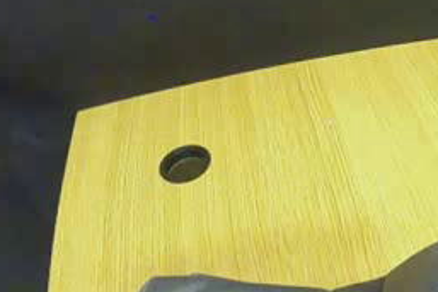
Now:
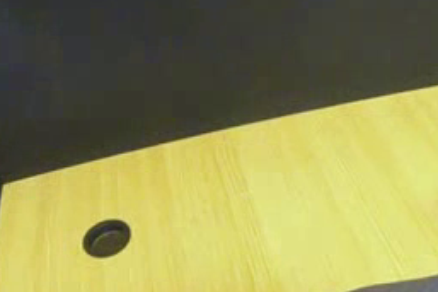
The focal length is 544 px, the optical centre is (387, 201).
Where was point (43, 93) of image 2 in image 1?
[125, 18]
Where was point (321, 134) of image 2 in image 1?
[412, 69]
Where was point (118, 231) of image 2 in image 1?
[197, 157]
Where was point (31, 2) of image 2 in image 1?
out of view
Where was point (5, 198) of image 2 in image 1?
[80, 124]
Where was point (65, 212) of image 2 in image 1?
[142, 139]
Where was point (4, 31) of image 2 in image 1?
out of view
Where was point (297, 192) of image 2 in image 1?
[387, 125]
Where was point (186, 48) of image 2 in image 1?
out of view
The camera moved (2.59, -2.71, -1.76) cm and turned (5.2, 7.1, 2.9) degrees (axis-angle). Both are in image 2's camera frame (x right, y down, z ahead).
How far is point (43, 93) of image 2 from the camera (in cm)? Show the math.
In image 1: (125, 18)
Lens distortion: too large to triangulate
Depth ~ 52.3 cm
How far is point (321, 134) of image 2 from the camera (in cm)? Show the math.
In image 1: (412, 69)
Lens distortion: too large to triangulate
Depth ~ 69.9 cm
